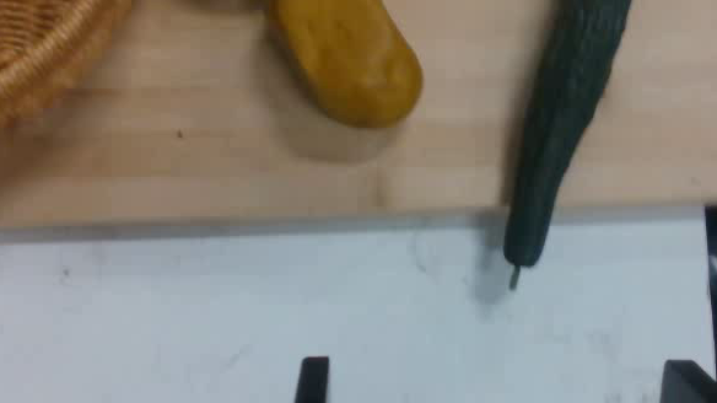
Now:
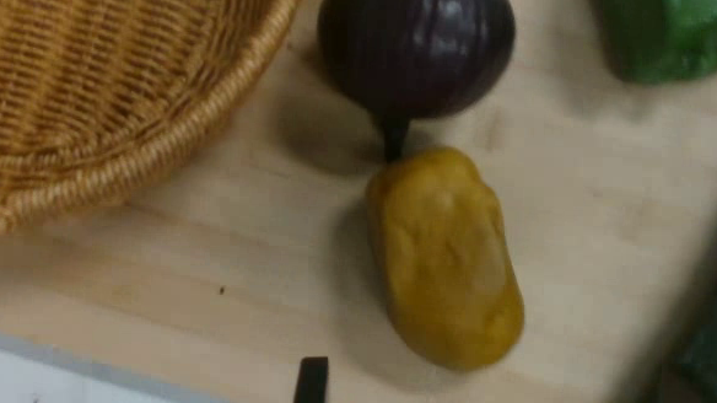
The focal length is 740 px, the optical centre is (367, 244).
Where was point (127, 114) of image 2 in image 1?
[53, 19]
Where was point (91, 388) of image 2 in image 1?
[106, 247]
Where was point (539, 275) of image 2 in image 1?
[430, 39]
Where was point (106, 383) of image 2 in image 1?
[116, 240]
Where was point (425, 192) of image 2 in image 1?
out of view
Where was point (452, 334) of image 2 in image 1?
[364, 92]
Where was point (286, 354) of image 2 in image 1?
[248, 166]
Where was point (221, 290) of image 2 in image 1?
[179, 134]
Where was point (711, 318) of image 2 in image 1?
[567, 18]
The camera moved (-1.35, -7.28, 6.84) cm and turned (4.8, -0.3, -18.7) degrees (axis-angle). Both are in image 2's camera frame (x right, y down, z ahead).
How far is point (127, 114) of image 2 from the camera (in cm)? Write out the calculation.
Match in image 1: (53, 19)
Lens distortion: small
Without the rotation = (53, 19) rotated by (-4.8, 0.3, 18.7) degrees = (142, 0)
Shift in y = 0 - 114 = -114 px
Pixels from centre = 0 - 244 = -244 px
Depth = (focal length * move down - pixels from centre * move ahead) / shift = (740 * (-7.28) - (-244) * 6.84) / (-114) = (-5387.2 - (-1668.96)) / (-114) = -3718.24 / (-114) = 32.6 cm
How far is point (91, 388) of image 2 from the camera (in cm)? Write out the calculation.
Match in image 1: (106, 247)
Lens distortion: small
Without the rotation = (106, 247) rotated by (-4.8, 0.3, 18.7) degrees = (113, 225)
Shift in y = 225 - 388 = -163 px
Pixels from centre = 225 - 244 = -19 px
Depth = (focal length * move down - pixels from centre * move ahead) / shift = (740 * (-7.28) - (-19) * 6.84) / (-163) = (-5387.2 - (-129.96)) / (-163) = -5257.24 / (-163) = 32.3 cm
